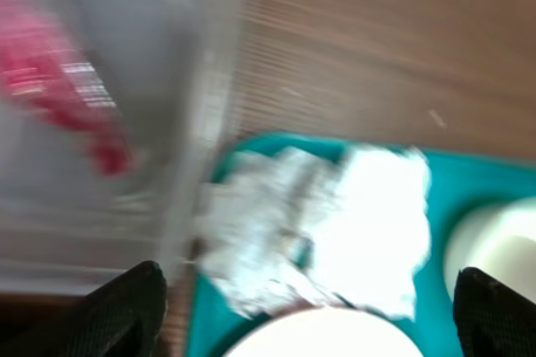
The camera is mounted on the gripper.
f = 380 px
### move needed by the fingertips to reach the red snack wrapper seen at (4, 22), gripper frame
(a) 176 mm to the right / 42 mm down / 154 mm forward
(b) 176 mm to the left / 42 mm down / 154 mm forward
(c) 176 mm to the left / 42 mm up / 154 mm forward
(d) 176 mm to the right / 42 mm up / 154 mm forward
c

### Question for the scene: gripper goes 80 mm ahead in its facing direction — is the teal tray seen at (475, 180) still beyond it?
(a) Yes
(b) No
a

### how far sideways is the teal tray seen at (475, 180) from the tool tip
(a) 135 mm to the right
(b) 135 mm to the left
a

